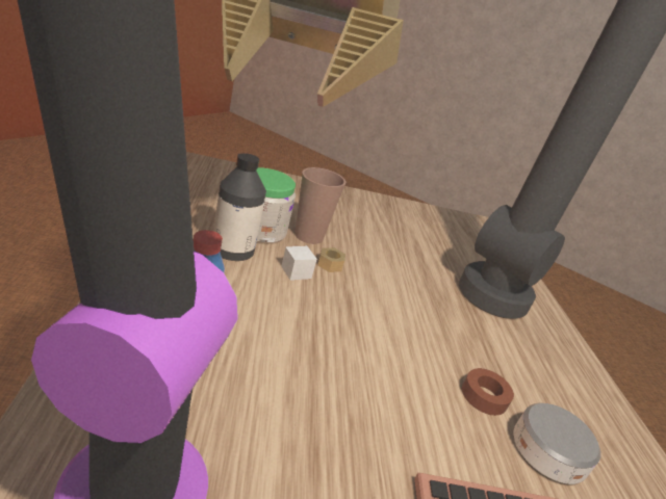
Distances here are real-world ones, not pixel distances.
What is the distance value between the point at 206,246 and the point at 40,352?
25.8cm

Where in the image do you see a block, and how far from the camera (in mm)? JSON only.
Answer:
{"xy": [299, 262], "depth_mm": 710}

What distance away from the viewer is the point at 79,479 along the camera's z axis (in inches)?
14.52

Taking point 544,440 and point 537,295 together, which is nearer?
point 544,440

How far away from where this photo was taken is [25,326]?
5.315 feet

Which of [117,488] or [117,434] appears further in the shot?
[117,488]

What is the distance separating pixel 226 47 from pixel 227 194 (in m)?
0.392

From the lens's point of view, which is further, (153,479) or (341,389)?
(341,389)

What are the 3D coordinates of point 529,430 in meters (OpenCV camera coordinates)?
(0.210, 0.195, 0.531)

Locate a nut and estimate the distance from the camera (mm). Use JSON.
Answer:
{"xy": [331, 259], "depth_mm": 760}

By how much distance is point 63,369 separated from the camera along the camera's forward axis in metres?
0.268

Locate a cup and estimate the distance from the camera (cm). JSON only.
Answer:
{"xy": [317, 203], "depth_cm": 78.1}

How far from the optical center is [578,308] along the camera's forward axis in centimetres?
265.9

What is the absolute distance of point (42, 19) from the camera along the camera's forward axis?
0.197 meters

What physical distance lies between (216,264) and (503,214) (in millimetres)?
452

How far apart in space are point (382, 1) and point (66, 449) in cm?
42.8

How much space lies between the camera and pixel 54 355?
0.264 meters

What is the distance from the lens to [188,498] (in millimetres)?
377

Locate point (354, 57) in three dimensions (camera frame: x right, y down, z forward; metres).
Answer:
(0.013, -0.114, 0.294)

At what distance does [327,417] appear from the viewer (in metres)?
0.521
